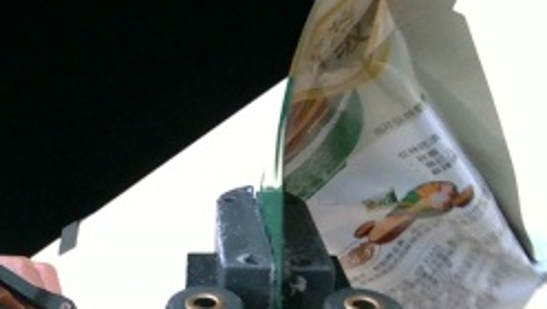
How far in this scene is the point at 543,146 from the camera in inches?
12.63

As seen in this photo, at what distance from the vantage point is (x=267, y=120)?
480 millimetres

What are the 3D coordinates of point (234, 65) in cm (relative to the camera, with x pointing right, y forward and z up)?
(-8.2, 99.3, 18.1)

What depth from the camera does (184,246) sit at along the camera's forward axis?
38.8 centimetres

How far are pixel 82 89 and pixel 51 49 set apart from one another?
0.305ft

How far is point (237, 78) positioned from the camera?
1.008 meters

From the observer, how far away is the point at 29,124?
2.948 ft

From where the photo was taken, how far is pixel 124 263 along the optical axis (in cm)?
40.6

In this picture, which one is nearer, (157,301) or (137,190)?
(157,301)

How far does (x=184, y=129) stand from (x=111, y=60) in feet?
0.684

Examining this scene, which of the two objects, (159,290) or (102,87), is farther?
(102,87)

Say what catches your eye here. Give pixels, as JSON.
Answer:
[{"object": "pouch", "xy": [393, 166]}]

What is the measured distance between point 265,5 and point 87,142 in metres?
0.451

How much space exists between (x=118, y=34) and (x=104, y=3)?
0.060 m

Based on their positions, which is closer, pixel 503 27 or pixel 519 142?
pixel 519 142

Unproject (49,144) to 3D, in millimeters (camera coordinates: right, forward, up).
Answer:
(-457, 932, 22)

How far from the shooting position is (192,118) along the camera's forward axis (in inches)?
39.77

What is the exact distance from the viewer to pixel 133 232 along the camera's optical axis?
43.9cm
